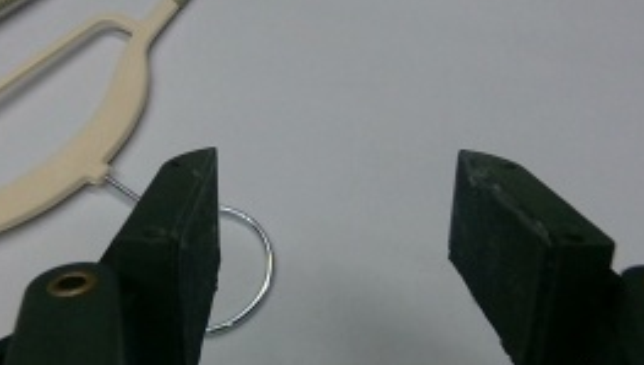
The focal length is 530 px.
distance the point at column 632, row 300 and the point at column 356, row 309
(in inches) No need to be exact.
Around 4 inches.
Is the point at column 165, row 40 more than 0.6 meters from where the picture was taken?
no
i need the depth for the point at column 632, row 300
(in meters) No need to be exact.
Approximately 0.07 meters.
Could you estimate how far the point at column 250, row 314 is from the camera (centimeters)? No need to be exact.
17 centimeters, roughly.
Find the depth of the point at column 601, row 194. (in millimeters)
Approximately 199 millimeters.
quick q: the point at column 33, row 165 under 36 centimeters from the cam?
yes
